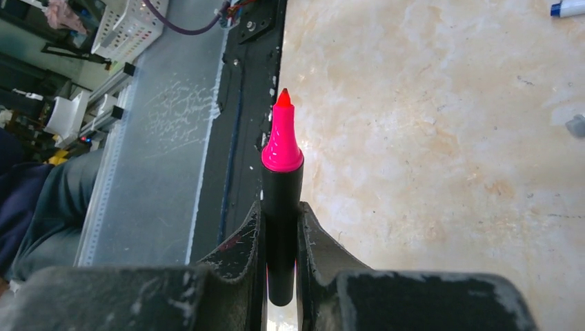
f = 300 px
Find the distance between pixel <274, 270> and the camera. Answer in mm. It's roughly 129 mm from the lens.
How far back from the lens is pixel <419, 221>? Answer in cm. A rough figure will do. 21 cm.
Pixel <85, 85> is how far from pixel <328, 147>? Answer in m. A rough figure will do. That's roughly 4.86 m.
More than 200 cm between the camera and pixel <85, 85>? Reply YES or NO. YES
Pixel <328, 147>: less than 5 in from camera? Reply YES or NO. NO
